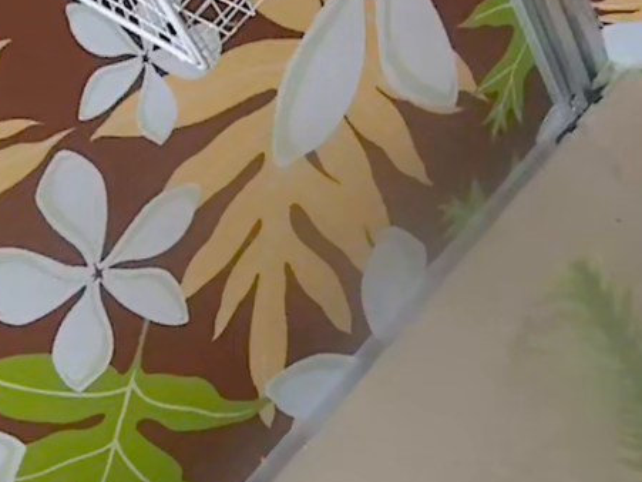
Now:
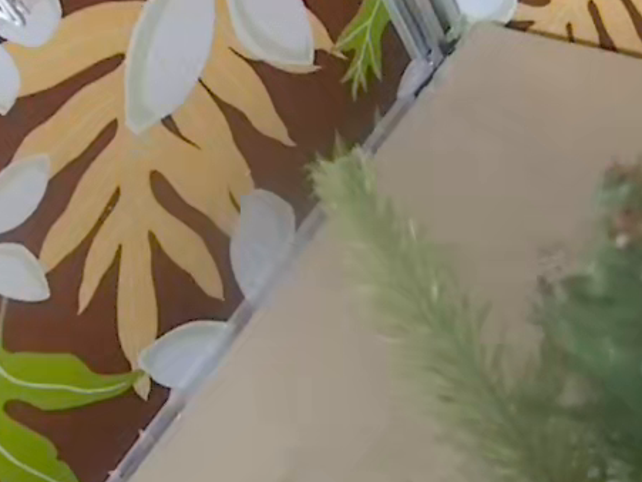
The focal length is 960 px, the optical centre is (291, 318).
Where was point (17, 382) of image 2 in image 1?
[152, 403]
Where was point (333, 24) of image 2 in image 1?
[478, 67]
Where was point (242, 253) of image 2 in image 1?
[373, 289]
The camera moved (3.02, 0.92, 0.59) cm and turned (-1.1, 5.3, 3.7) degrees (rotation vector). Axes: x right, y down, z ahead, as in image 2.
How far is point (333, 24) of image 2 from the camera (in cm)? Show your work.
Match in image 1: (478, 67)
Lens distortion: small, but non-square pixels can throw off triangulation
Depth by eye ~ 72.5 cm
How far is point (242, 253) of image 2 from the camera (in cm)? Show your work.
Match in image 1: (373, 289)
Lens distortion: small
Without the rotation = (373, 289) rotated by (1.1, -5.3, -3.7) degrees = (281, 268)
Disparity in x = 281 - 242 = 39 px
Pixels from centre = 281 - 291 = -10 px
Depth = (focal length * move right - pixels from centre * move ahead) / disparity = (960 * 3.02 - (-10) * 0.59) / 39 = (2899.2 - (-5.9)) / 39 = 2905.1 / 39 = 74.5 cm
